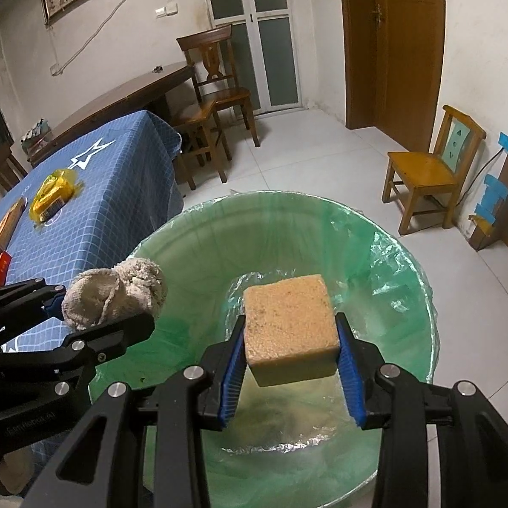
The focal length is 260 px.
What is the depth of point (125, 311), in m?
0.113
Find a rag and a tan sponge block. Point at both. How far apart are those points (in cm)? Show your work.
Rag: pixel (117, 292), depth ≈ 11.1 cm
Tan sponge block: pixel (291, 326), depth ≈ 10.3 cm
Offset across the image ≈ 8.9 cm
Depth offset = 11.1 − 10.3 = 0.8 cm
Distance = √(offset across the image² + depth offset²) = √(8.9² + 0.8²) = 8.9 cm
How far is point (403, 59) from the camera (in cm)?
110.2
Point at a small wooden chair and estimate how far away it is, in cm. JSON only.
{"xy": [430, 170], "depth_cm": 91.9}
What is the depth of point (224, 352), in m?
0.090
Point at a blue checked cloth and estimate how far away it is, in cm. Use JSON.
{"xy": [89, 200], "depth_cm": 25.8}
